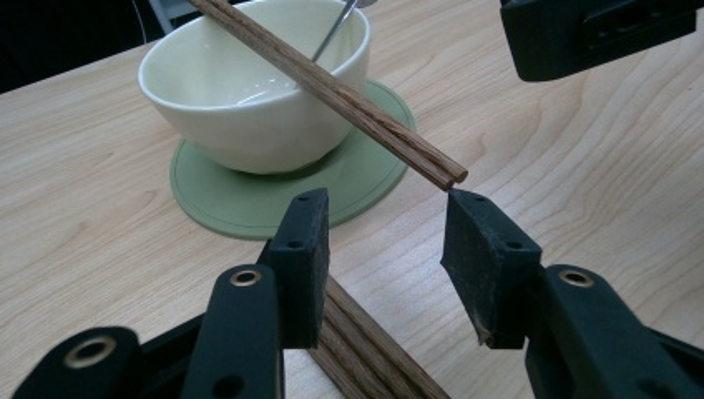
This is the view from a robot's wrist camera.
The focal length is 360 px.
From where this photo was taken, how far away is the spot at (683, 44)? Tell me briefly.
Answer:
Roughly 26.4 centimeters from the viewpoint.
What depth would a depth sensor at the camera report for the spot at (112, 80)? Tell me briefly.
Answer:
Close to 33.4 centimeters.
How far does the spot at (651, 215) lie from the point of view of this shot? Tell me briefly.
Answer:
17.2 centimeters.
